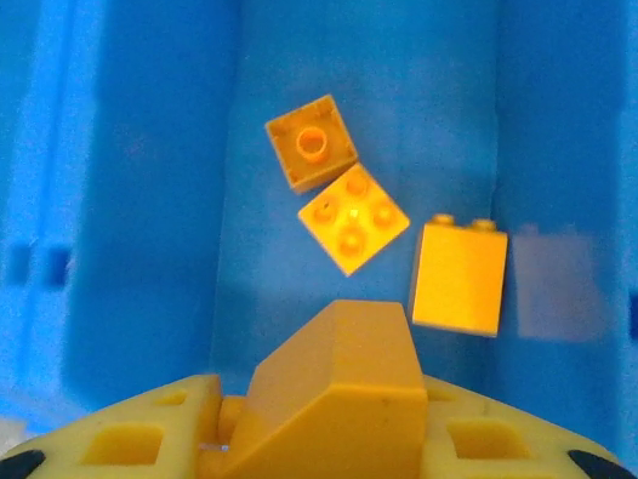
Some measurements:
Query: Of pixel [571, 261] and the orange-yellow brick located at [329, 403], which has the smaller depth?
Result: the orange-yellow brick located at [329, 403]
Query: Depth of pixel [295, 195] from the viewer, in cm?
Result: 22.6 centimeters
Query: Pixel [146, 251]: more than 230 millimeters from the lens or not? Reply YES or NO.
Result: NO
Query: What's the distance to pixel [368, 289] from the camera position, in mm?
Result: 219 millimeters
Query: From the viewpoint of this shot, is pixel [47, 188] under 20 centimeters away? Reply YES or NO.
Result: YES
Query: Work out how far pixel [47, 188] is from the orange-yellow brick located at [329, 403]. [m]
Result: 0.102 meters
